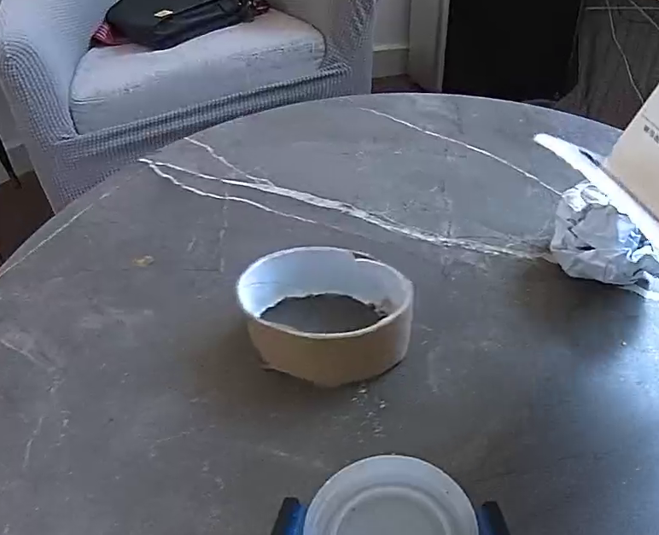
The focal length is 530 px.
Operator: Would you say the spot at (520, 44) sits under 69 centimeters away from the camera?
Robot: no
Operator: Depth to the spot at (311, 375), please. Report lengths in cm. Reply in plain English.
Robot: The camera is 16.3 centimeters from the spot at (311, 375).
Operator: is the camera less than 200 centimeters away from the spot at (274, 88)
Robot: yes
Operator: What's the z-distance of the spot at (560, 483) from the camera (cm)? Reply in plain English.
Robot: It's 13.2 centimeters away.
Operator: What's nearer the camera in this picture, the spot at (264, 501) or the spot at (417, 76)? Reply in plain English.
Robot: The spot at (264, 501), by the look of it.
